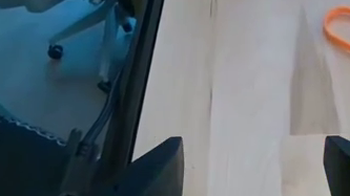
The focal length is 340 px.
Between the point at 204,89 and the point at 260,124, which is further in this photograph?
the point at 204,89

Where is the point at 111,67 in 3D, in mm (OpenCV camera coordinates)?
(-258, -127, 1462)

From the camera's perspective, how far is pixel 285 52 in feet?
0.793

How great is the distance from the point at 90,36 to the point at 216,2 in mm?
1437

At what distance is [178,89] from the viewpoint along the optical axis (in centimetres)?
25.1

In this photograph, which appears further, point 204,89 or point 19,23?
point 19,23

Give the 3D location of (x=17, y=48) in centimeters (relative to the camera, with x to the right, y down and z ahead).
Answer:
(-75.0, -24.1, 176.6)

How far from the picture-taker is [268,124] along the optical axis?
21.2 centimetres

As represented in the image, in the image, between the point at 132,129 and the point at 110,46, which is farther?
the point at 110,46

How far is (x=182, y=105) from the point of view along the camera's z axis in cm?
24.1

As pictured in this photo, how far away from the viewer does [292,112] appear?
0.211 metres

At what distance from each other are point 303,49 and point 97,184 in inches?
6.56

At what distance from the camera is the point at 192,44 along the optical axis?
0.274 metres

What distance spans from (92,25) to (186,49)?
137.7 centimetres

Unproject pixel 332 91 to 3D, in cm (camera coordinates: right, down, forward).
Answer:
(10.4, -0.4, 21.1)

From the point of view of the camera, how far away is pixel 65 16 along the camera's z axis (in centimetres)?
178.7

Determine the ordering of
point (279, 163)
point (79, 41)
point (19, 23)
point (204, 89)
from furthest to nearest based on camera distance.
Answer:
1. point (19, 23)
2. point (79, 41)
3. point (204, 89)
4. point (279, 163)

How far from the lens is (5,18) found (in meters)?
1.959

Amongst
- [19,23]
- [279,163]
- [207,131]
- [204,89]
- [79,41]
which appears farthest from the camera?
[19,23]

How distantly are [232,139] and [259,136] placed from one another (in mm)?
17

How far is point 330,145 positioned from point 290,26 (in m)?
0.179

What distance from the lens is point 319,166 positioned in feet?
0.613

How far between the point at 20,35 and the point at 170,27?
1.732 m
